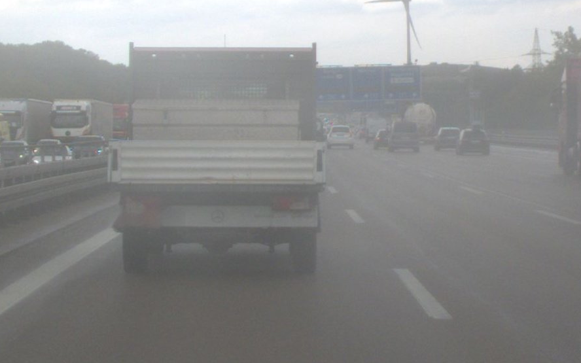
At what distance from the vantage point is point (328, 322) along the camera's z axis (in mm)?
17682

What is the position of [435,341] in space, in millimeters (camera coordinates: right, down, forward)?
(1029, 1128, 15921)

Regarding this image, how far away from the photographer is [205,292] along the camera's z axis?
20.3 meters

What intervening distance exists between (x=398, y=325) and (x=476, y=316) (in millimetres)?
902

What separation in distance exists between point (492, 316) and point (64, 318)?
3416 millimetres

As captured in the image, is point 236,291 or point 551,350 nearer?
point 551,350

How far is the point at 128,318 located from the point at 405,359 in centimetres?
351

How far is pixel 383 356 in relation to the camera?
14888 mm

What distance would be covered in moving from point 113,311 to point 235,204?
4.57 m

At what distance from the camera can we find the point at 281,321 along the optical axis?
17614 millimetres

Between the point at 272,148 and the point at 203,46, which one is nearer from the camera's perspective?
the point at 272,148

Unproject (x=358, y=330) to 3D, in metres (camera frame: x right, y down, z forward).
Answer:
(0.51, 1.11, 16.82)

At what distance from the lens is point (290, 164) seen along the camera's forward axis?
19920 mm

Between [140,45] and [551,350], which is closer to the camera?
[551,350]

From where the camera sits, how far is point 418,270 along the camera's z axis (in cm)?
2365

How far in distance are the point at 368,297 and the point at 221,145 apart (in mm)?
1871

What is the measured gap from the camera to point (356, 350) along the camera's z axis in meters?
15.2

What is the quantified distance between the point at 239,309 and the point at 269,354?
4877 millimetres

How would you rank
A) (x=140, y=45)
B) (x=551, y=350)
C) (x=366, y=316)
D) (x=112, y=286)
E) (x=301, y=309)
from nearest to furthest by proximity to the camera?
(x=551, y=350)
(x=366, y=316)
(x=301, y=309)
(x=112, y=286)
(x=140, y=45)

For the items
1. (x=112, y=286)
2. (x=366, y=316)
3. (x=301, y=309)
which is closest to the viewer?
(x=366, y=316)

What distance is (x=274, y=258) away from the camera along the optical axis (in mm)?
20202

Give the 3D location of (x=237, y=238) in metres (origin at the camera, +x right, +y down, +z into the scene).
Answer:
(-0.48, 0.51, 20.27)

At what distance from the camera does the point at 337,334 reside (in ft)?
54.1
